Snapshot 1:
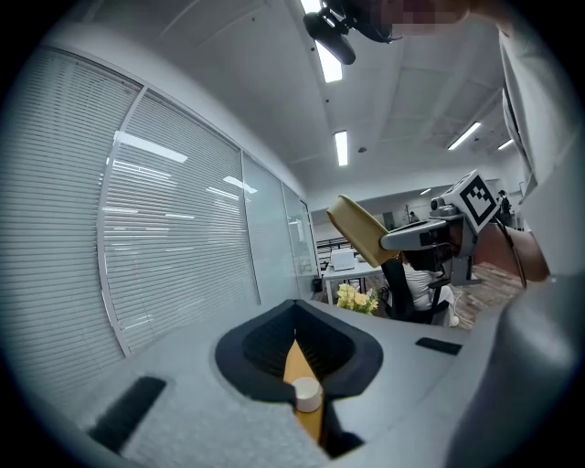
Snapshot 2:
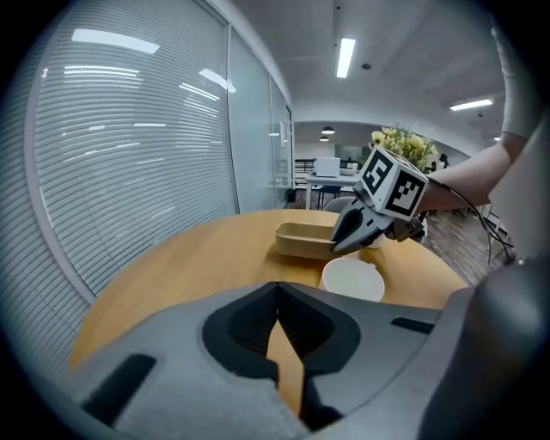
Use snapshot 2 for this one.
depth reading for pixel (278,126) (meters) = 2.0
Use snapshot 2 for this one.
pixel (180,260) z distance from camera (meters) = 0.3
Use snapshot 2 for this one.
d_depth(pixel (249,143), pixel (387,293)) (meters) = 1.0
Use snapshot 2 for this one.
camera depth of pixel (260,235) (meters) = 0.4
